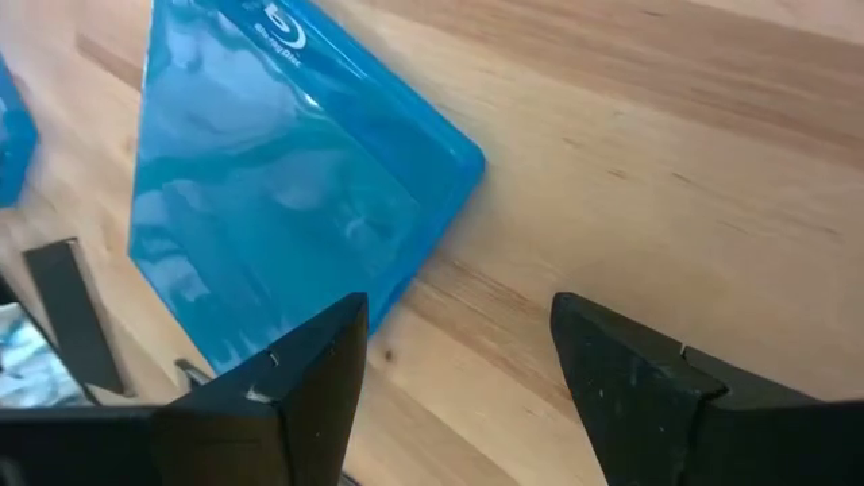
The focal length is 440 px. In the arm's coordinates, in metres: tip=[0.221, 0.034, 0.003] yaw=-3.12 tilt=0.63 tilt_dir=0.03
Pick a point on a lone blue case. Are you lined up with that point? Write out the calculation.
Lone blue case: at (299, 203)
Where the gripper would land if lowered vertically: (501, 296)
Error right in the image ~ -0.064 m
Error up in the image ~ 0.019 m
Image right, in the arm's axes = (cos(yaw), sin(yaw)) = (cos(-3.12), sin(-3.12)) = (-1.000, -0.022)
Image up, in the arm's axes = (-sin(yaw), cos(yaw)) = (0.022, -1.000)
Move = error right * image right + error up * image up = -0.064 * (-1.000, -0.022) + 0.019 * (0.022, -1.000) = (0.064, -0.018) m
Goal = tip + move = (0.221, 0.034) + (0.064, -0.018) = (0.285, 0.016) m
Distance to move = sqrt(0.064**2 + (-0.018)**2) = 0.066 m
Lined up (within 0.02 m)? 0.066 >= 0.02, so no
